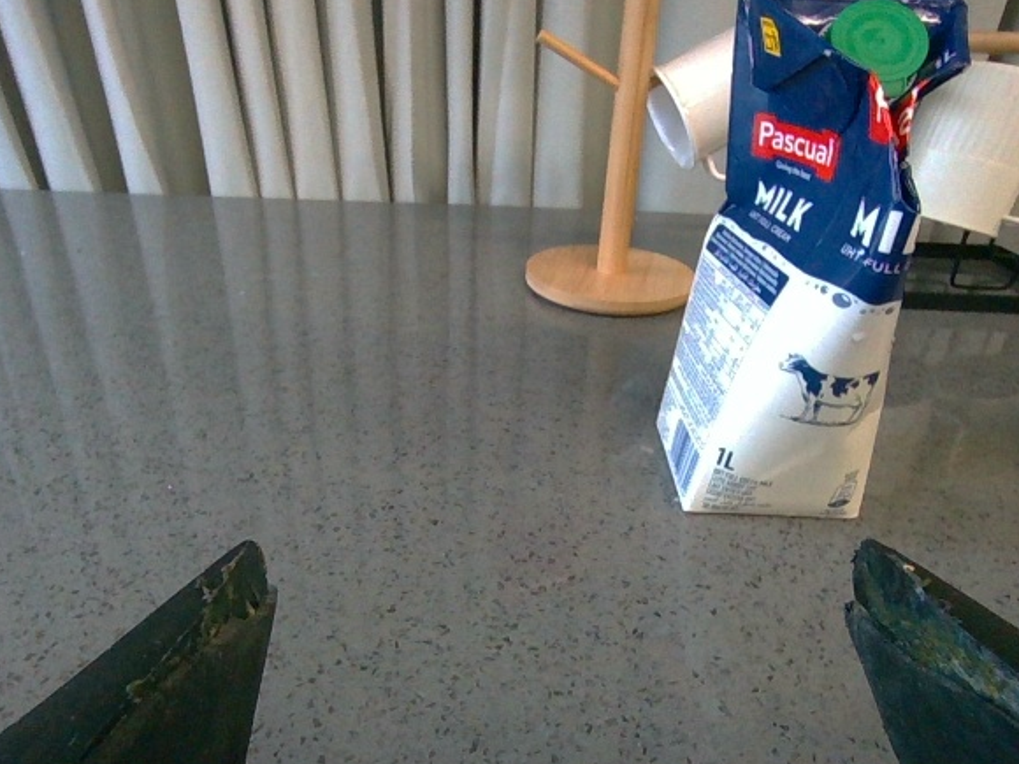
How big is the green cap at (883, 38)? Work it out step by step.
Actual size ~ 2.9 cm
Endpoints: (850, 5), (915, 69)
Apparent size = sqrt((915 - 850)**2 + (69 - 5)**2) = 91 px
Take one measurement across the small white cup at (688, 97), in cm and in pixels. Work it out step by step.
Actual size ~ 7.4 cm
Endpoints: (684, 167), (692, 48)
Apparent size = sqrt((692 - 684)**2 + (167 - 48)**2) = 119 px
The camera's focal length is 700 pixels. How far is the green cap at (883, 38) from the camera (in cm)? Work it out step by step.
Distance from the camera = focal length * actual size / apparent size = 700 * 2.9 / 91 = 22.3 cm
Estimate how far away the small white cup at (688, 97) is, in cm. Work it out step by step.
Distance from the camera = focal length * actual size / apparent size = 700 * 7.4 / 119 = 43.5 cm
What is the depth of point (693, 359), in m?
0.31
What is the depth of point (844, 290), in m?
0.22
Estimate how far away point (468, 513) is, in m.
0.29
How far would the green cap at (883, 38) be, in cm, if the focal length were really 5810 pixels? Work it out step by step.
Distance from the camera = focal length * actual size / apparent size = 5810 * 2.9 / 91 = 185.2 cm
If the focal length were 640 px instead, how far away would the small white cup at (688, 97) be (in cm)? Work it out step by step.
Distance from the camera = focal length * actual size / apparent size = 640 * 7.4 / 119 = 39.8 cm
